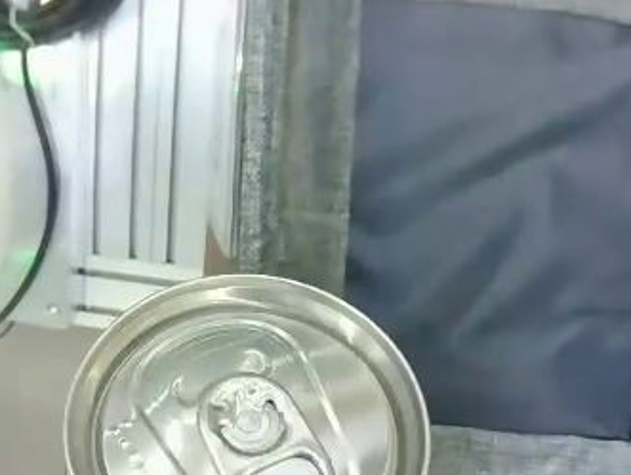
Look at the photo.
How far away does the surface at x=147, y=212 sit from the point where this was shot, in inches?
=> I'd say 19.6 in.
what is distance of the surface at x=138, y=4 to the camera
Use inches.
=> Close to 18.3 in.
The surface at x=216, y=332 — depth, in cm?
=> Roughly 11.1 cm.
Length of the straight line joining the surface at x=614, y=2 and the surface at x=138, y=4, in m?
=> I'd say 0.323 m.
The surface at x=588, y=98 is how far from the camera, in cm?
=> Looks like 30.4 cm.
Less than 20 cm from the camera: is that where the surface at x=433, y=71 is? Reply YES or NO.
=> NO
